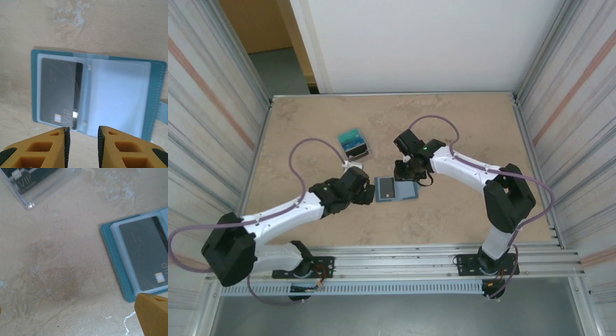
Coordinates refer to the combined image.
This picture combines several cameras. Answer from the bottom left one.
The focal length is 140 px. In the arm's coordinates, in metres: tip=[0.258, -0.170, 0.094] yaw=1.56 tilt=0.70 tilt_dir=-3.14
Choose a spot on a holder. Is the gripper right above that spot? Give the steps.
Holder: pixel (143, 259)
Where the gripper would land: (66, 293)
Offset right in the image ≈ 0.094 m
Offset up in the image ≈ 0.041 m
Image right, in the arm's axes = (cos(yaw), sin(yaw)) = (cos(1.56), sin(1.56)) = (0.011, 1.000)
Image up, in the arm's axes = (-sin(yaw), cos(yaw)) = (-1.000, 0.011)
Move = offset right × image right + offset up × image up = 0.094 × (0.011, 1.000) + 0.041 × (-1.000, 0.011) = (-0.040, 0.094) m
Target = tip + move = (0.258, -0.170) + (-0.040, 0.094) = (0.218, -0.076) m
Length of the move = √((-0.040)² + 0.094²) = 0.102 m
Lined up (within 0.02 m)? 0.102 ≥ 0.02, so no
